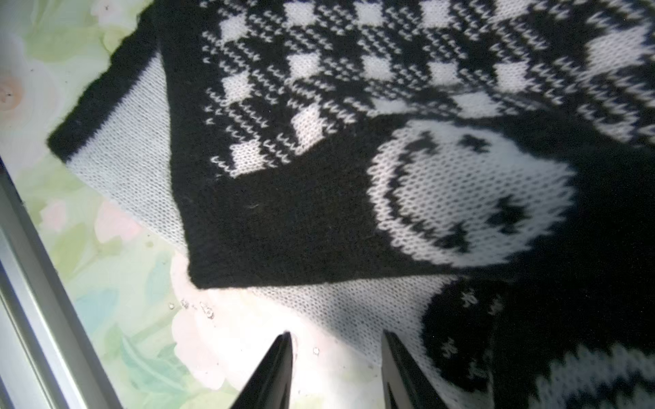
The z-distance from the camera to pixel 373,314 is thirteen centimetres.
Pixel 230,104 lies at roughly fourteen centimetres from the camera.
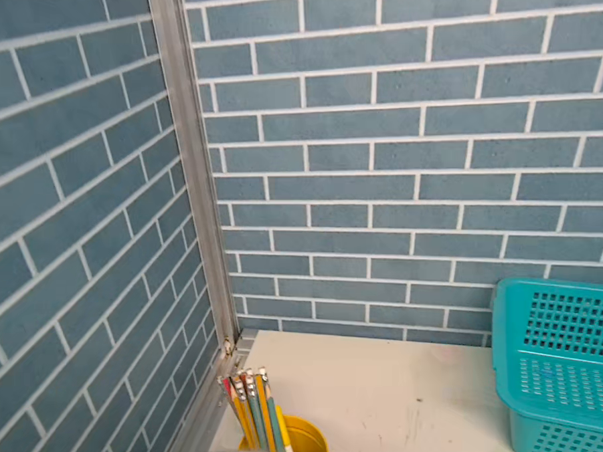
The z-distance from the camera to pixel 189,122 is sixty-four centimetres.
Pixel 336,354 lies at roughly seventy centimetres from the camera.
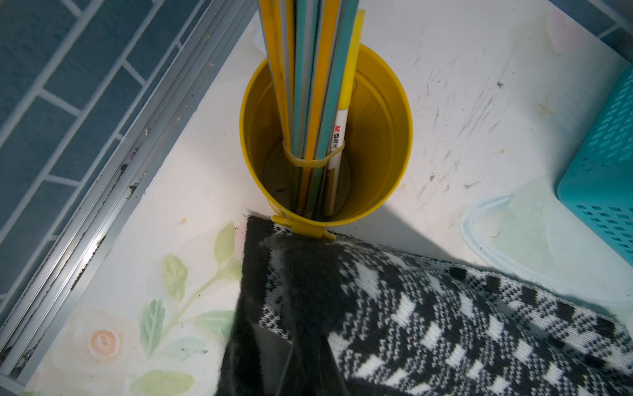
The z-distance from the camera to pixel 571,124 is twenty-seven centimetres.
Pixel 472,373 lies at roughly seventeen centimetres from the camera.
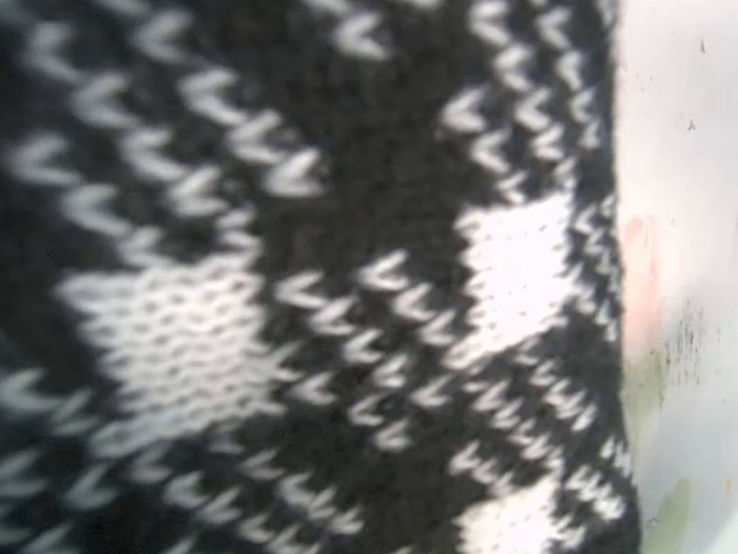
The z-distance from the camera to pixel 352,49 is seven centimetres.
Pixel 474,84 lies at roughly eight centimetres from the camera.
